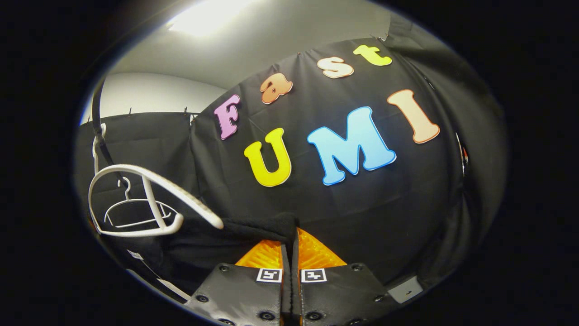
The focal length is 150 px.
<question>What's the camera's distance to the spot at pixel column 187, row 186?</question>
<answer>36 in</answer>
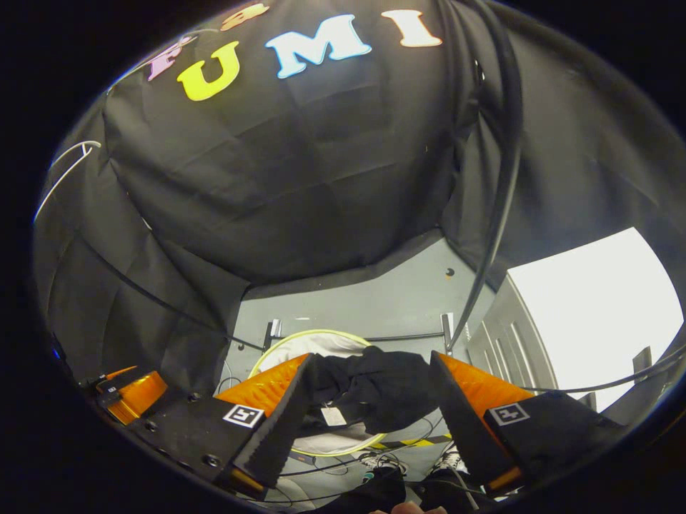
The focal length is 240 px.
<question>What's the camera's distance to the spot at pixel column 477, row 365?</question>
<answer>22 in</answer>
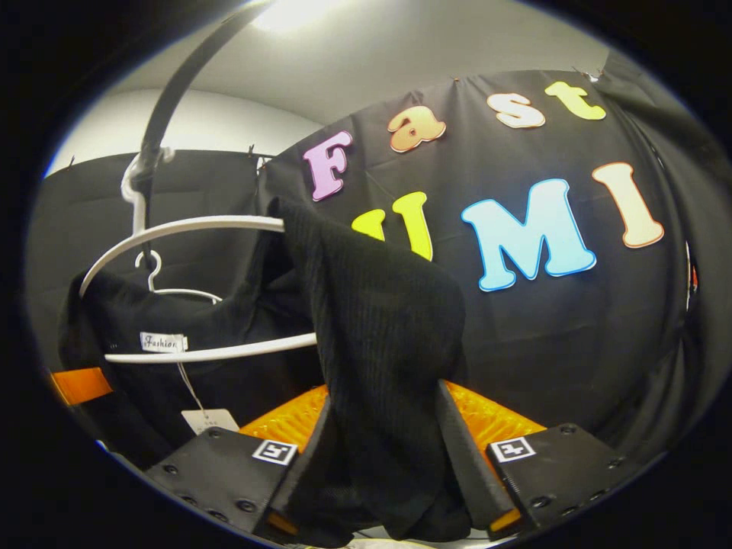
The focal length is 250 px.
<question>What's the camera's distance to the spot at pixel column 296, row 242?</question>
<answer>5 in</answer>
